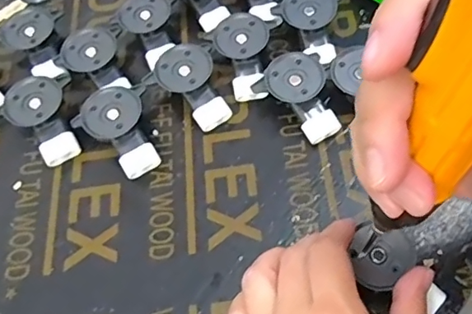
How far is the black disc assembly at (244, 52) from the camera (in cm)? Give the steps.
Edge pixels: (232, 14), (265, 97)
True size ≈ 7.1 cm
Size in the image = √((265 - 232)² + (97 - 14)²) = 89 px
Focal length ≈ 510 px
Distance = focal length × true size / size in the image = 510 × 7.1 / 89 = 40.7 cm
